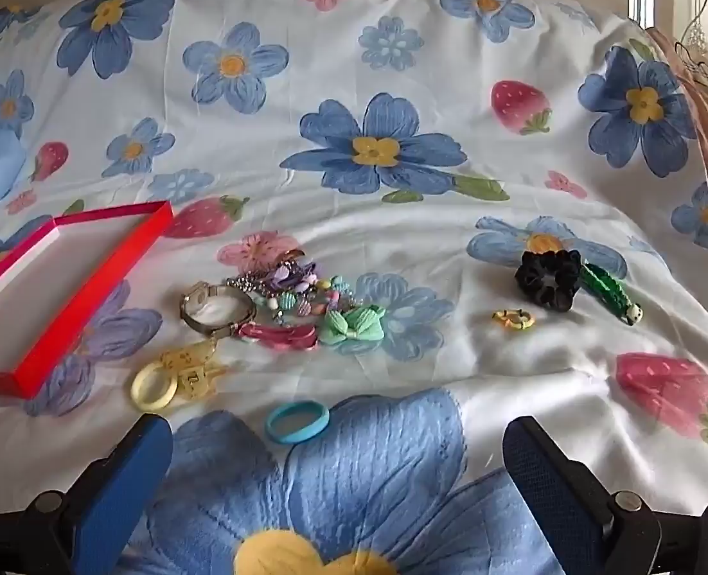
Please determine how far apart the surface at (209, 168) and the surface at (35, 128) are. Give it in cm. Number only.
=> 48.7
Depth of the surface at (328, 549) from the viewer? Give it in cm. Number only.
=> 15.1
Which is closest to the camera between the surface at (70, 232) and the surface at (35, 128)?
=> surface at (70, 232)
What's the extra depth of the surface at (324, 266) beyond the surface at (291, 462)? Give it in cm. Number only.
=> 20.2
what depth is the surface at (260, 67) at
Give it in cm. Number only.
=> 59.8
